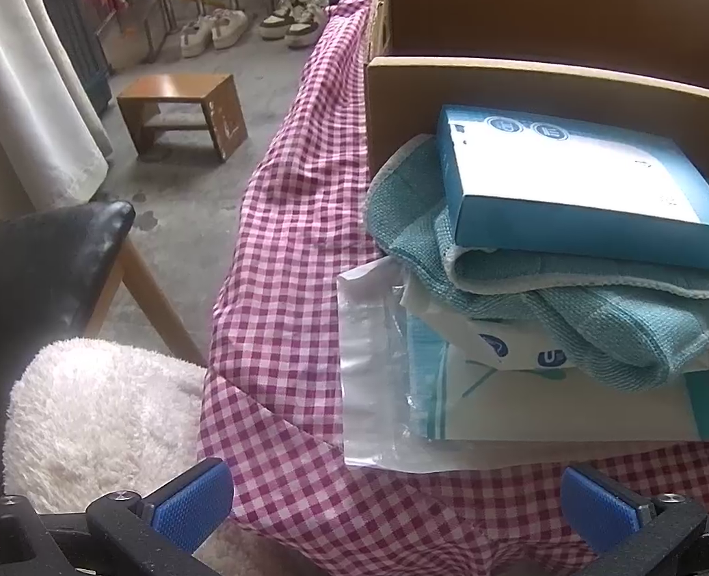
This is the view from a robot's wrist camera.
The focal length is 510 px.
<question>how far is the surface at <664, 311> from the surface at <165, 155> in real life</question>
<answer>around 49.8 in</answer>
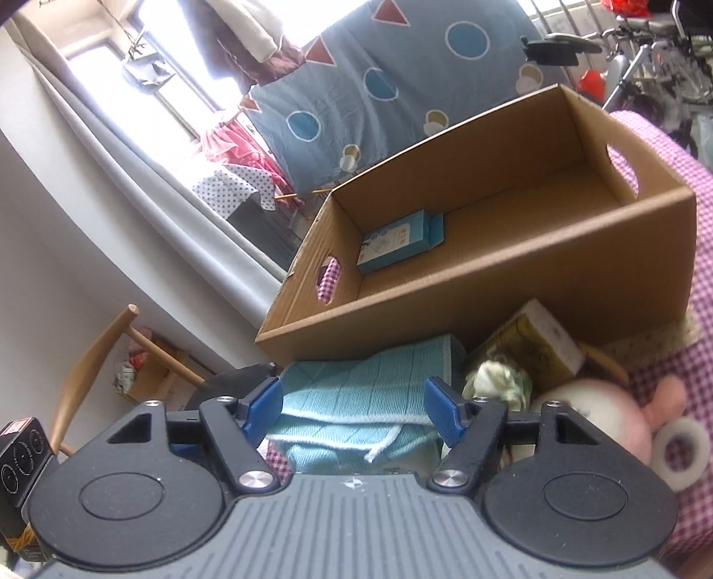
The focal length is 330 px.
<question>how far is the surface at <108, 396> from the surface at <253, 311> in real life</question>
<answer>around 32.2 in</answer>
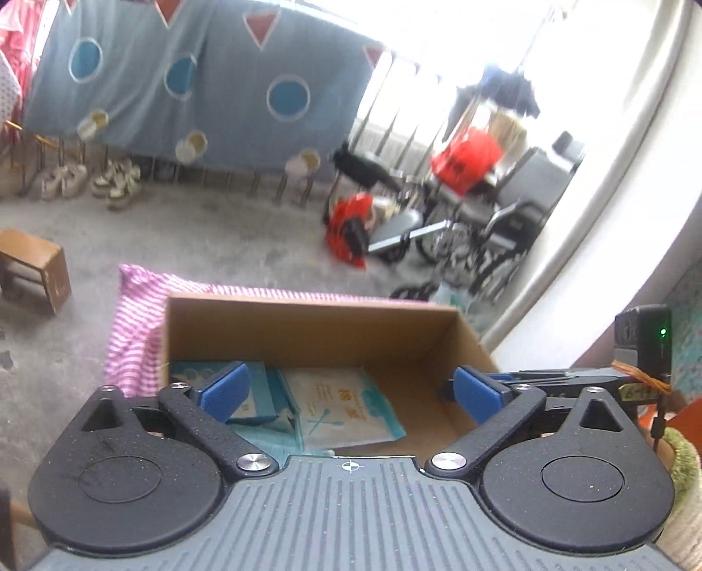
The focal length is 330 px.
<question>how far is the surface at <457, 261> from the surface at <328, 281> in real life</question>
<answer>around 22.3 in</answer>
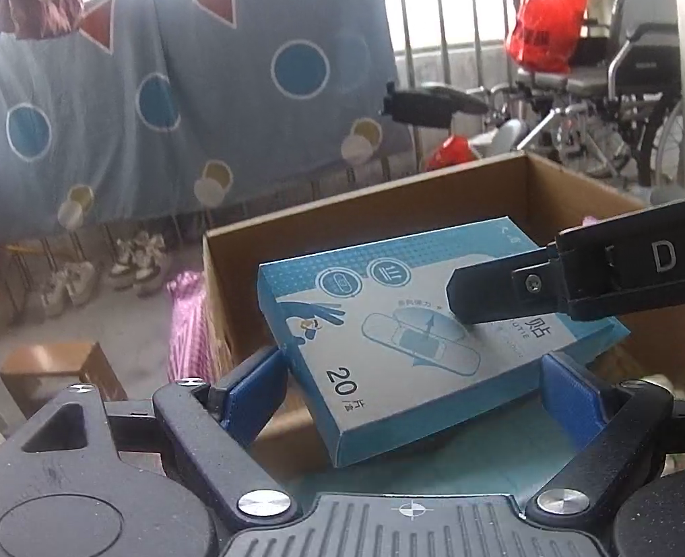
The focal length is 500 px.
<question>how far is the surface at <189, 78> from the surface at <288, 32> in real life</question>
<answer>around 14.9 in</answer>
